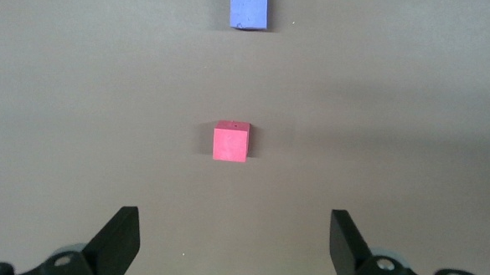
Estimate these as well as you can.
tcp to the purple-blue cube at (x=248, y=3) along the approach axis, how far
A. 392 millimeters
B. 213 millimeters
A

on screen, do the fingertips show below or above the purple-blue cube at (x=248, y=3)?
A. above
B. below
B

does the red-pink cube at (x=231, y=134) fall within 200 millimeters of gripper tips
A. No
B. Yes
A

